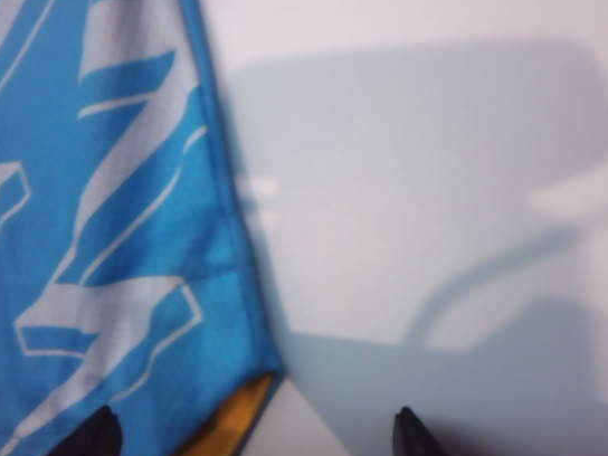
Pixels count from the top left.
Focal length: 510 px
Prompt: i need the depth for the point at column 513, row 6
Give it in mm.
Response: 93 mm

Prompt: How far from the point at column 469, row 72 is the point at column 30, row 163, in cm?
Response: 13.0 cm

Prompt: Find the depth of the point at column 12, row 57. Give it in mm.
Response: 155 mm

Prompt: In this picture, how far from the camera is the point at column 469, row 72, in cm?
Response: 9.7 cm

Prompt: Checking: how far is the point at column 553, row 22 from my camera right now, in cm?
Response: 9.0 cm

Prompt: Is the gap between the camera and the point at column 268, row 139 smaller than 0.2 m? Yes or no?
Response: Yes

